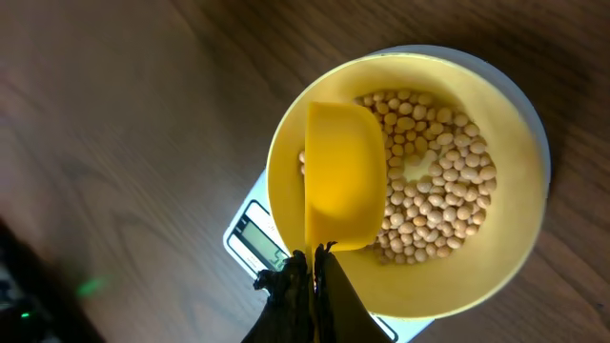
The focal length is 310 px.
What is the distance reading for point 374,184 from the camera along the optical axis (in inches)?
4.68

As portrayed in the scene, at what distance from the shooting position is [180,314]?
0.317 metres

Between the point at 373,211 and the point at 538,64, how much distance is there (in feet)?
0.479

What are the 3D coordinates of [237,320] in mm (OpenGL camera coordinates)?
(-60, -141, -288)

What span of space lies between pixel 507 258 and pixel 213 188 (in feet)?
0.742

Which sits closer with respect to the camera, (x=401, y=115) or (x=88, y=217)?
(x=401, y=115)

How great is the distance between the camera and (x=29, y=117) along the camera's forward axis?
38.1 cm

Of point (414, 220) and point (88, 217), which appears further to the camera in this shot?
point (88, 217)

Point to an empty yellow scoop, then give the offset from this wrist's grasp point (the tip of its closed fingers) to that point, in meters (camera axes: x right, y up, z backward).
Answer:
(343, 181), offset (0.016, 0.031, -0.020)

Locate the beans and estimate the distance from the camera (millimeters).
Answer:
(429,191), 165 millimeters

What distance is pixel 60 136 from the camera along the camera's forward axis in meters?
0.361

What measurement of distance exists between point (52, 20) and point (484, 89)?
43.5cm

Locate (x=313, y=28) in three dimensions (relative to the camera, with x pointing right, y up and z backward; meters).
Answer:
(0.008, 0.104, -0.227)

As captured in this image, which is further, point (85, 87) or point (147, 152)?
point (85, 87)

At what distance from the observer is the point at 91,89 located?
0.330 meters

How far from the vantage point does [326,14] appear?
0.222 metres

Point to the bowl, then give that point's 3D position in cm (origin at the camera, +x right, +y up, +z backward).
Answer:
(481, 276), at (7.8, -4.6, -13.3)

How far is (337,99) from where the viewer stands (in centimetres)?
16.0

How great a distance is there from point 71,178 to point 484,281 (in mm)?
420

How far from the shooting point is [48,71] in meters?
0.355
